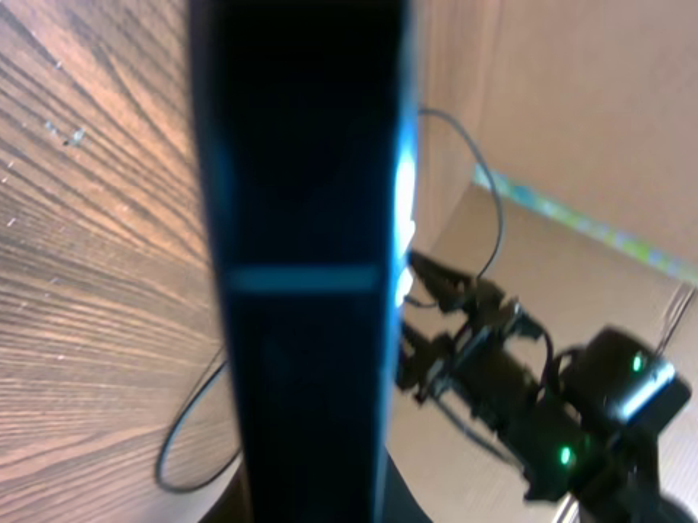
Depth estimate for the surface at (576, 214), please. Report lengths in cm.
92.4cm.
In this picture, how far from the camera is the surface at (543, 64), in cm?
60.9cm.
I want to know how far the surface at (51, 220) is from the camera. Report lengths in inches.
6.7in.
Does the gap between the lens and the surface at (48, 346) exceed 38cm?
Nope.
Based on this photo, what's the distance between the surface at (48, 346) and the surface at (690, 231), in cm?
88.8cm.
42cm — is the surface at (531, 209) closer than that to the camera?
Nope.
